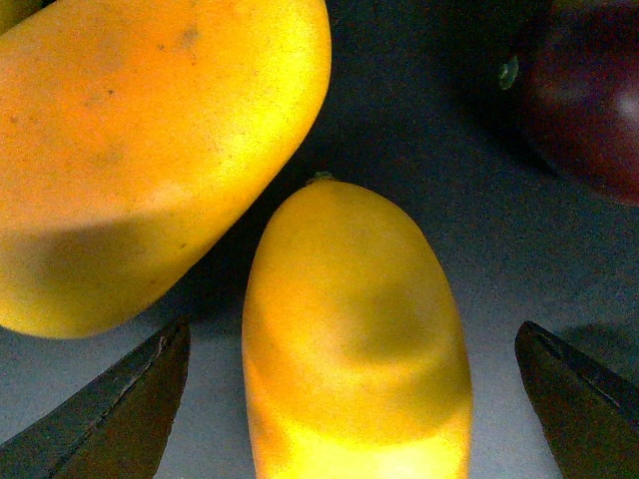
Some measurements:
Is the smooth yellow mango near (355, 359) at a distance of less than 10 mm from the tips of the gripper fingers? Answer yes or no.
no
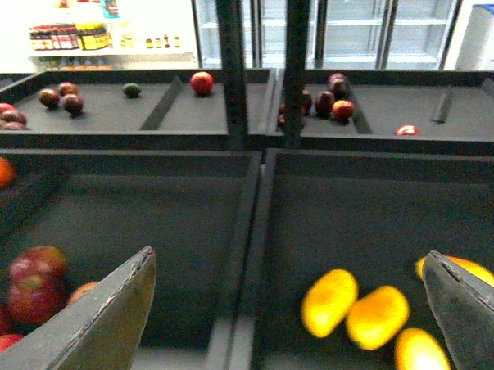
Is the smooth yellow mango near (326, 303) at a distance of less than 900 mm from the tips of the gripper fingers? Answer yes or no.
yes
